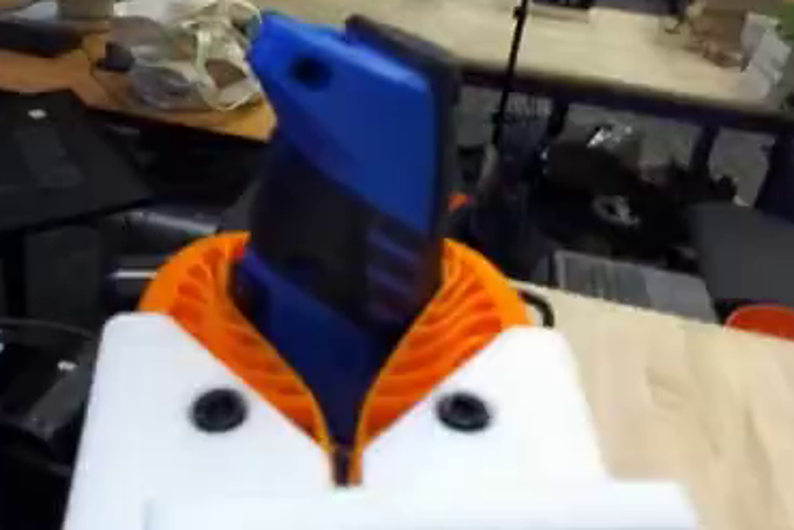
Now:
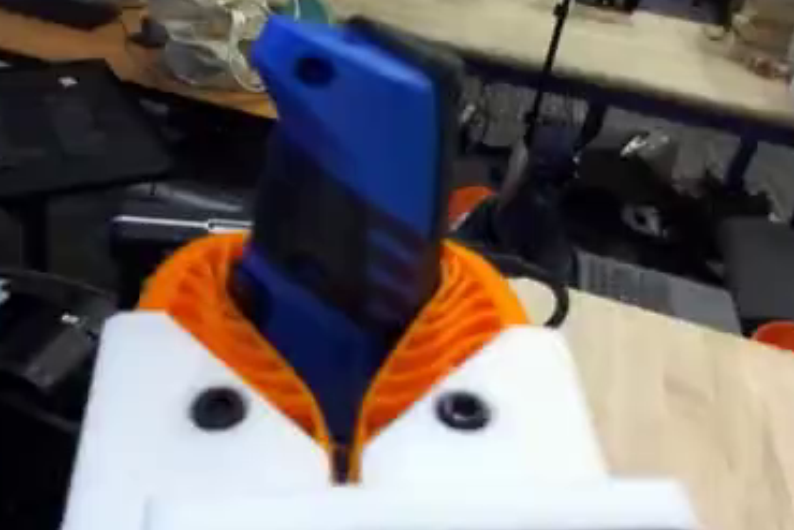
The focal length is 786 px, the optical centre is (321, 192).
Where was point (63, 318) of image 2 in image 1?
[59, 366]
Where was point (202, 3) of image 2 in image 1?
[167, 26]
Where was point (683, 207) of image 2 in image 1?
[651, 195]
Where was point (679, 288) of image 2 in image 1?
[653, 279]
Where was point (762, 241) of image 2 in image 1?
[729, 224]
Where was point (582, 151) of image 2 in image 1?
[549, 147]
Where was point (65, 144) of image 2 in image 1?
[39, 178]
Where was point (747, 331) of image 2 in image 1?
[722, 318]
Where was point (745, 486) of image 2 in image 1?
[732, 472]
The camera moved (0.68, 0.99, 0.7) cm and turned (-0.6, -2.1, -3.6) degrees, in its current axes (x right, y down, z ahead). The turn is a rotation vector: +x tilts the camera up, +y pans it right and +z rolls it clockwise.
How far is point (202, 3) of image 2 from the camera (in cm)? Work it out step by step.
Same point in image 1: (167, 26)
Lens distortion: small
With the camera's turn undone = (167, 26) rotated by (0.6, 2.1, 3.6) degrees = (207, 10)
Disparity in y = 10 - 3 = 7 px, too small to triangulate
Depth: about 139.8 cm
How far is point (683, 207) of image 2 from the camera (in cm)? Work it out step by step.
Same point in image 1: (651, 195)
Lens distortion: small
With the camera's turn undone = (651, 195) rotated by (0.6, 2.1, 3.6) degrees = (685, 209)
Disparity in x = 685 - 683 = 2 px, too small to triangulate
Depth: about 259.9 cm
